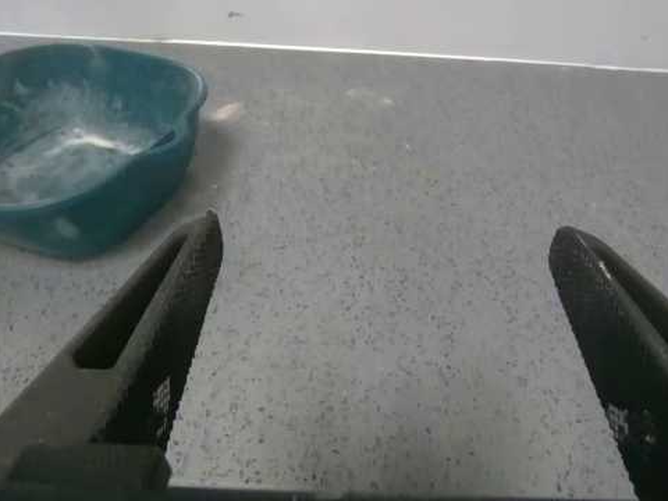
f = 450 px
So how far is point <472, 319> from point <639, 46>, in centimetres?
49.2 centimetres

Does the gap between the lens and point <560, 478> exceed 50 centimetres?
no

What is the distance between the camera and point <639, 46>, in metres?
0.558 metres

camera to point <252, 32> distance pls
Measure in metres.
0.598 metres

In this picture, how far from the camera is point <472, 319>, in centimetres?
30.7 centimetres

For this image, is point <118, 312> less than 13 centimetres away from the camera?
yes

